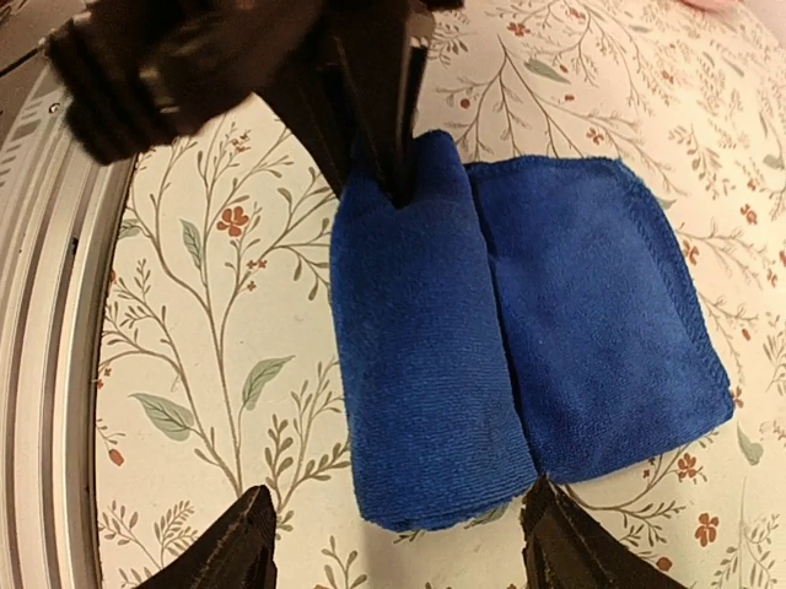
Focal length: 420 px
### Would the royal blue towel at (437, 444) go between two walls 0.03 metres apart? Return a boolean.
false

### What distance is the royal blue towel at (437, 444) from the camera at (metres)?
0.11

